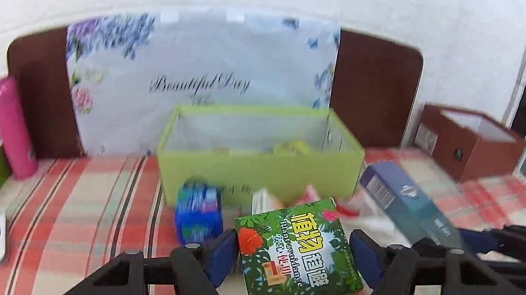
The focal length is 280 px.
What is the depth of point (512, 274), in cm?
12.0
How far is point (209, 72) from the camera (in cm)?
42.3
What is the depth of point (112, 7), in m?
0.326
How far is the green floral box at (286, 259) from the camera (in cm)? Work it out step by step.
Actual size ≈ 5.7 cm
Edges: (242, 269), (349, 246)
Size in the image = √((349 - 242)² + (269 - 246)²) = 109 px
Depth = focal length · actual size / size in the image = 280 · 5.7 / 109 = 14.6 cm
